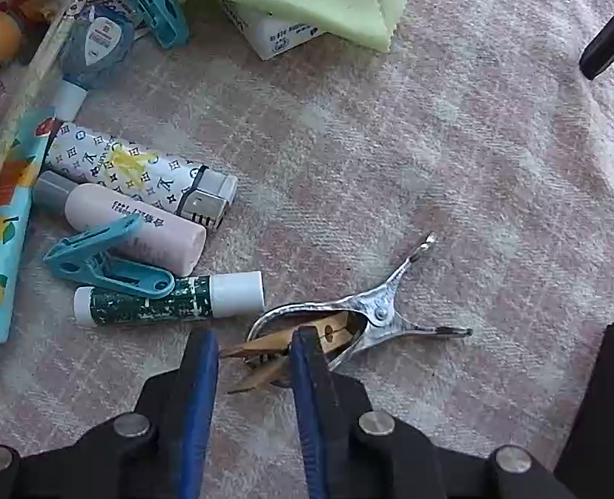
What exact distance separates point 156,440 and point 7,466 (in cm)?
2.8

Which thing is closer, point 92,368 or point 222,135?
point 92,368

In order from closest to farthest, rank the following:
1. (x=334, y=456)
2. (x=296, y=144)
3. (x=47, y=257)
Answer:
(x=334, y=456) → (x=47, y=257) → (x=296, y=144)

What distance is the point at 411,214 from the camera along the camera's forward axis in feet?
0.587

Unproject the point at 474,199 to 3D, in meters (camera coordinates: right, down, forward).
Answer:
(0.071, -0.020, 0.182)

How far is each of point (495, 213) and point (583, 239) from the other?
0.162 feet

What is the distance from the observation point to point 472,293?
0.572ft

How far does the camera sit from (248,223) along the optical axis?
173 mm

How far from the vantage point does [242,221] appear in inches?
6.83

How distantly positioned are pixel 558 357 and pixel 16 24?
0.290 metres

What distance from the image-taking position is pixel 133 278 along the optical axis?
6.01 inches

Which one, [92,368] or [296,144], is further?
[296,144]

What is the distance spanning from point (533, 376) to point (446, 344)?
0.044 metres

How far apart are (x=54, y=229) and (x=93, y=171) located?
0.099 feet

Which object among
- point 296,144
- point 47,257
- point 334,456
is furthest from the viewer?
point 296,144

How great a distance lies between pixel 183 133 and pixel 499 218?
0.449 ft

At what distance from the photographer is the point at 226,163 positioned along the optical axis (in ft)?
0.581

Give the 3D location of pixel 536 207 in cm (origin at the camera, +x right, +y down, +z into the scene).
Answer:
(10.2, -1.7, 18.3)

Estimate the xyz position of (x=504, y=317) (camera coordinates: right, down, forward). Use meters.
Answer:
(0.081, 0.028, 0.174)

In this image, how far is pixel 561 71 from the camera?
199 mm

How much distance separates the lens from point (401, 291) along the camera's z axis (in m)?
0.172

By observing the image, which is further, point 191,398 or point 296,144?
point 296,144

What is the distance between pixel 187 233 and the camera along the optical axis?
153 millimetres
